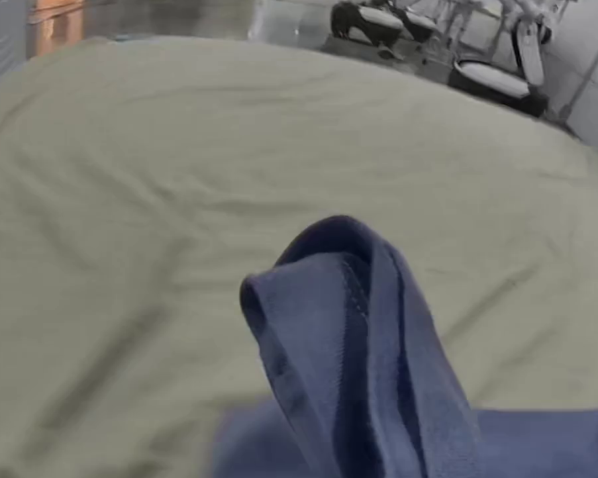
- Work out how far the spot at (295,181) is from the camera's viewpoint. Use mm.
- Approximately 413 mm.
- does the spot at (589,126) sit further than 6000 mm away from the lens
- no
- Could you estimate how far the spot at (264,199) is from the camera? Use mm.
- Roughly 379 mm from the viewpoint.
